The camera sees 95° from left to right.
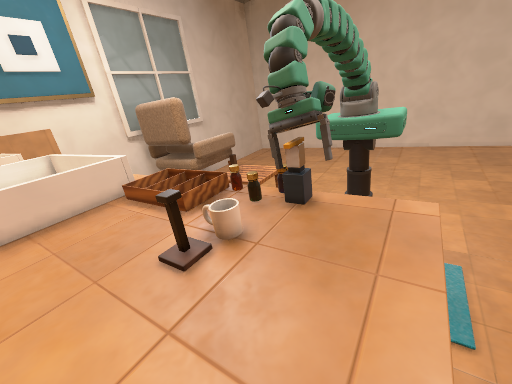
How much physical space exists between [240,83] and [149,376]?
5.36 m

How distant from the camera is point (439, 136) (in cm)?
391.0

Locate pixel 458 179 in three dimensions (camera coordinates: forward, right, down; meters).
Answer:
(2.698, 2.318, -0.143)

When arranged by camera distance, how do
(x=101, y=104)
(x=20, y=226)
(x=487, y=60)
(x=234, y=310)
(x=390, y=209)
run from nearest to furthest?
(x=234, y=310) < (x=390, y=209) < (x=20, y=226) < (x=101, y=104) < (x=487, y=60)

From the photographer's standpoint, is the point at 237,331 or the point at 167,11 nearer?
the point at 237,331

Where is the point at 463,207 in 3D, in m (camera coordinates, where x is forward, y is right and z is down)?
(2.150, 1.893, 0.141)

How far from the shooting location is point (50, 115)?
249.2cm

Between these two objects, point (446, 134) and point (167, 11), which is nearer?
point (167, 11)

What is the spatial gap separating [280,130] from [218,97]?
4368mm

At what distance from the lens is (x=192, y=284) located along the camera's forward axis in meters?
0.36

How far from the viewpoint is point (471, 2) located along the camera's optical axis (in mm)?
3176

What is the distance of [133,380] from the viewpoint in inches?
9.50

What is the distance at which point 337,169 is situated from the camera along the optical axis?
3.62 meters

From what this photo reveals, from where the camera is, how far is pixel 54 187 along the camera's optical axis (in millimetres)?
660

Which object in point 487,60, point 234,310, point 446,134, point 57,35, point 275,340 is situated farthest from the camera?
point 446,134

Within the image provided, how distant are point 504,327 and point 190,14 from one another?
4957 millimetres

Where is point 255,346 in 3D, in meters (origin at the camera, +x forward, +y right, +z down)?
(0.256, -0.001, 0.168)

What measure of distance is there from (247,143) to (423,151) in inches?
131.27

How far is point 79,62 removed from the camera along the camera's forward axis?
2590 millimetres

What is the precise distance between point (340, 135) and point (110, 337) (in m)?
1.09

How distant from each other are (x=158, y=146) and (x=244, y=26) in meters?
3.39

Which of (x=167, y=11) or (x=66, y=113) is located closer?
(x=66, y=113)

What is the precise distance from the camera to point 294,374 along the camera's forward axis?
22.5 centimetres
